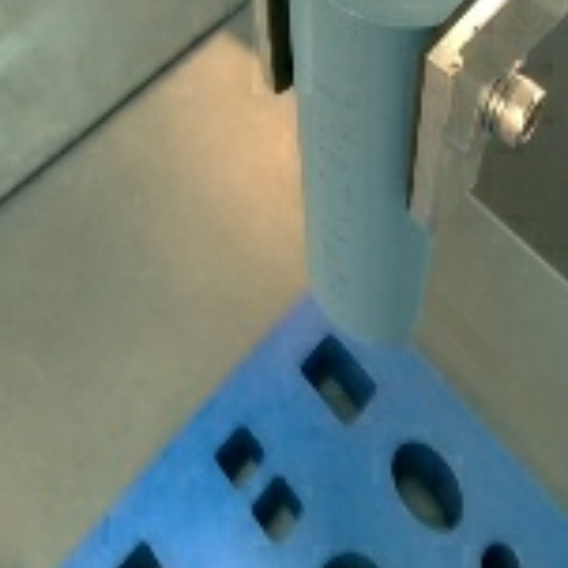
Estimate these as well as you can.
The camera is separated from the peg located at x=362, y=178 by 13.7 cm.
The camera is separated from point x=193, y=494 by 34.5 cm.
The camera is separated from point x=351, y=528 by 33.1 cm.
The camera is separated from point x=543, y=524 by 32.3 cm.
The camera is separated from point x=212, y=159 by 51.1 cm.
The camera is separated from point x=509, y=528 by 32.3 cm.
